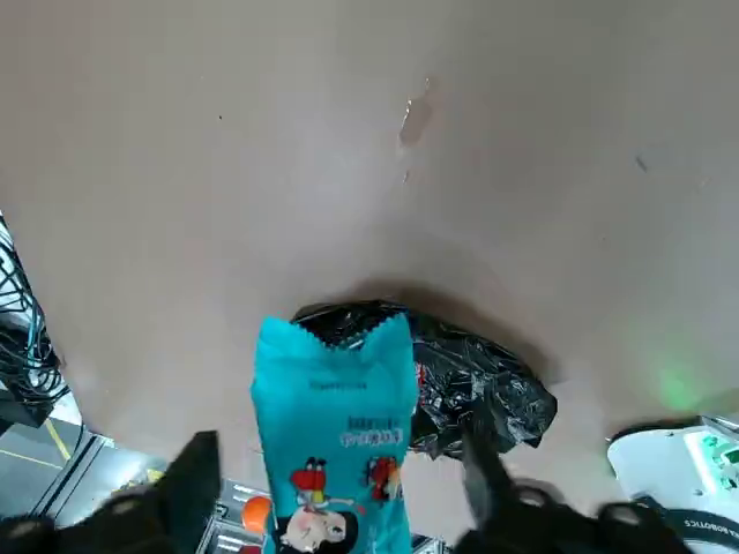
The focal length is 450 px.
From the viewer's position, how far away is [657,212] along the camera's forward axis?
1.400 feet

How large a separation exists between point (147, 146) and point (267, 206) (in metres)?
0.141

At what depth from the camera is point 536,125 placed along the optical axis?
0.392 m

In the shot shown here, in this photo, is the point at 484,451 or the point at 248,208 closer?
the point at 484,451

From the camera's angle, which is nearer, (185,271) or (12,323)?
(185,271)

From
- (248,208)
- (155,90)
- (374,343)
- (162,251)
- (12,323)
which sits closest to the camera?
(374,343)

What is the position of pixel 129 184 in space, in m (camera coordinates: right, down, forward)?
(-0.283, -0.112, 0.522)

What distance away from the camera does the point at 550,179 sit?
0.424 m

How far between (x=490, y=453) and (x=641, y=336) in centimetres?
51.1

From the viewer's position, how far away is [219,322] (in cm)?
67.0

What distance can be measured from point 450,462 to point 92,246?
2.305 feet

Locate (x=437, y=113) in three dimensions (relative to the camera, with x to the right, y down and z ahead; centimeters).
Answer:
(5.9, -14.9, 40.1)

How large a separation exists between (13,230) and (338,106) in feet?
1.706

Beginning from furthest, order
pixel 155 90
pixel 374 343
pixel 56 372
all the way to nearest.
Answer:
pixel 56 372, pixel 155 90, pixel 374 343

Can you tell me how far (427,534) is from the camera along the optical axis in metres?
1.130

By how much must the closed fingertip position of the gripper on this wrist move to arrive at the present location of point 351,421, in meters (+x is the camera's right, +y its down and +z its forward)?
(-0.001, 0.013, 0.055)

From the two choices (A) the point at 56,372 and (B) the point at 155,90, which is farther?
(A) the point at 56,372

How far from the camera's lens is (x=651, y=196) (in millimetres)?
417

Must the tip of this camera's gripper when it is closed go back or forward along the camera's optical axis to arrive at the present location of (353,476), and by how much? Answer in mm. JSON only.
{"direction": "forward", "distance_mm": 57}

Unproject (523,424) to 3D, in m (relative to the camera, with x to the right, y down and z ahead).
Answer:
(0.201, 0.191, 0.586)

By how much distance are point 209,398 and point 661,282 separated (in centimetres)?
74.8

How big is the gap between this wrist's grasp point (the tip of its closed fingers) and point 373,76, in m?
0.329

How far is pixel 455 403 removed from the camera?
699 mm

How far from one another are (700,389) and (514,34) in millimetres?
520

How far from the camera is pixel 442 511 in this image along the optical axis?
3.310ft

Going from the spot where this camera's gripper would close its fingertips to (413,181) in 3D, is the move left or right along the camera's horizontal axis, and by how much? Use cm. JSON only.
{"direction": "right", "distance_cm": 5.2}

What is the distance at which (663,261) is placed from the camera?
1.516 ft
